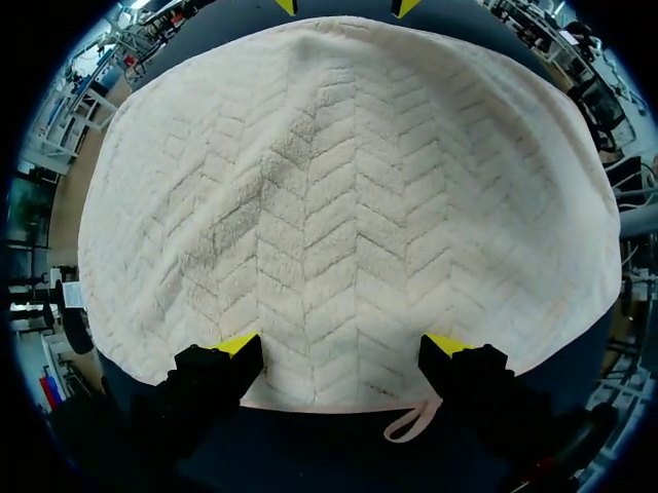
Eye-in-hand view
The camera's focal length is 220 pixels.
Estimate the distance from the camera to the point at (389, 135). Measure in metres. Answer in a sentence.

It's roughly 0.106 m from the lens.

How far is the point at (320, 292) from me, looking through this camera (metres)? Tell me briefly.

Estimated at 0.104 m.

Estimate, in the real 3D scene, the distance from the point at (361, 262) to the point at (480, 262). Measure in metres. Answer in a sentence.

That's roughly 0.069 m.

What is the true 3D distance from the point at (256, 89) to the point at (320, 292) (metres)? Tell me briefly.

0.138 m or so.

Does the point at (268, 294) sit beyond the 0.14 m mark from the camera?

no

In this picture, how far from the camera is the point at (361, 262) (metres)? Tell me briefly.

About 0.104 m.

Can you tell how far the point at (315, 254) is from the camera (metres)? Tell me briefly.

Somewhere near 0.104 m.

